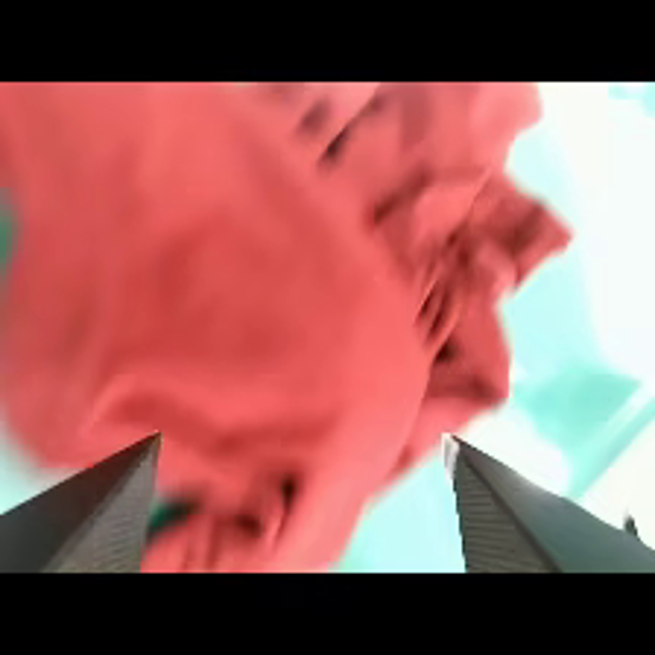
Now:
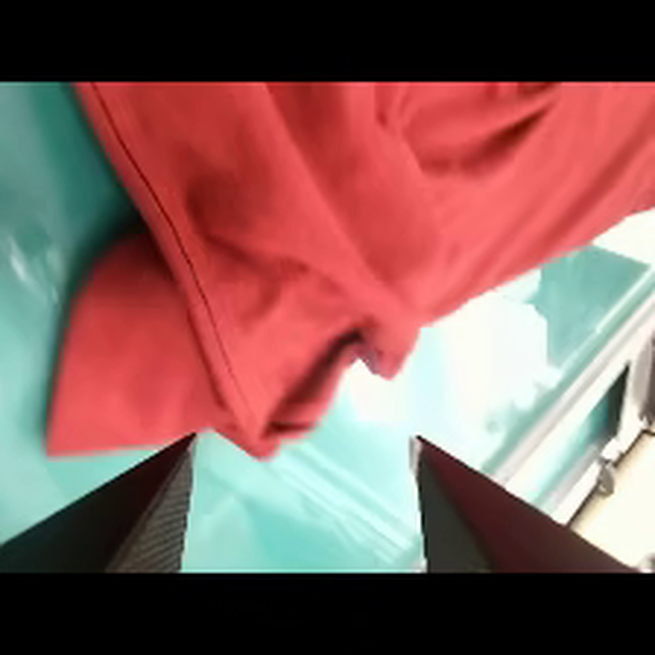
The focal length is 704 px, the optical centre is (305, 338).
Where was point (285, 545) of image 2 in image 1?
out of view
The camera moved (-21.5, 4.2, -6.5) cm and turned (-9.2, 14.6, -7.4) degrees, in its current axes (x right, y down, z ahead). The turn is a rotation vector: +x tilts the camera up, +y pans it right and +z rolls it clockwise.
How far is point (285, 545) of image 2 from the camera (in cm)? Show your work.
Match in image 1: out of view, so can't triangulate
Depth: about 36.7 cm
